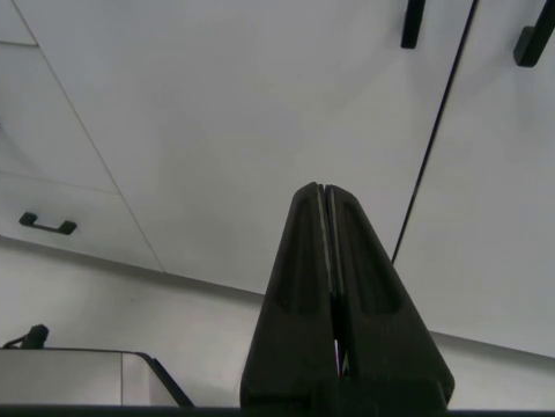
What's the 3D distance the point at (306, 33) to the point at (158, 323)?
A. 64.8 cm B. 120.8 cm
Answer: A.
How much distance separates the camera from the point at (487, 328)?
A. 60.4 cm B. 93.1 cm
Answer: A.
Need to know the nearer one: the point at (306, 33) or the point at (206, 389).
A. the point at (306, 33) B. the point at (206, 389)
Answer: A.
how far away is the point at (51, 178) from the camera in this shot
A. 124.6 cm B. 57.4 cm
Answer: B.
what depth is the point at (186, 24) at
A. 65.8 cm B. 7.9 cm C. 16.0 cm D. 32.5 cm
Answer: D.
